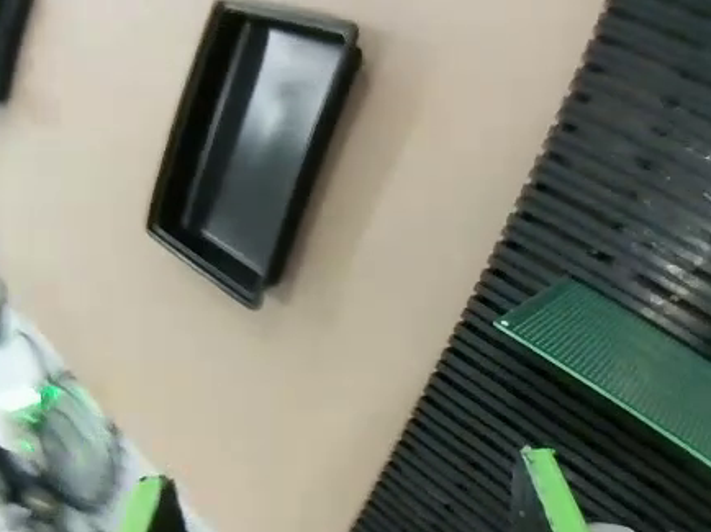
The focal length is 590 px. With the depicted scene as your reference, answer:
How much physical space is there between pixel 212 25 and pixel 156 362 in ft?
0.914

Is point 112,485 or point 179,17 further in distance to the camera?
point 112,485

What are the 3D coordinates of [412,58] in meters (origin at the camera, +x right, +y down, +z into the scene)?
(0.033, -0.126, 0.342)

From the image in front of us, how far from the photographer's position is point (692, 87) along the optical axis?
23.2 cm

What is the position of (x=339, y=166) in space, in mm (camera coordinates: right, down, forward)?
(-10, -63, 373)

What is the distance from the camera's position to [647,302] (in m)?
0.249

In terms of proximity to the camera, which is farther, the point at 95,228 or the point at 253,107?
the point at 95,228

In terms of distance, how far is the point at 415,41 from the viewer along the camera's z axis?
1.115 feet

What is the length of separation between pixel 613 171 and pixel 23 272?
25.61 inches

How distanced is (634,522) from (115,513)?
0.792 metres

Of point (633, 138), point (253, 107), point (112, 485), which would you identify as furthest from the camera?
point (112, 485)

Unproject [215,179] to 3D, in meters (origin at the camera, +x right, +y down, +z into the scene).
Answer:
(-0.105, -0.066, 0.437)

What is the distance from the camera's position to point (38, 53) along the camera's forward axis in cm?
63.6

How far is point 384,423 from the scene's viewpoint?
355mm

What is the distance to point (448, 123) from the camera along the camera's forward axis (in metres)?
0.329

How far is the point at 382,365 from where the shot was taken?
0.356 m

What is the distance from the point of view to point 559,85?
11.46 inches

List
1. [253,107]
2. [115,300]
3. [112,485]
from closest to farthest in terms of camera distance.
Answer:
[253,107]
[115,300]
[112,485]

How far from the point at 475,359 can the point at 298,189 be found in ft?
0.494

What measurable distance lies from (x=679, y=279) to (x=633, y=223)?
33mm

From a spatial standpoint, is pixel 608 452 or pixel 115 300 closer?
pixel 608 452

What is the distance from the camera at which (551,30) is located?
0.958 feet

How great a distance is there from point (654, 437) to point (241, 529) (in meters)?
0.324
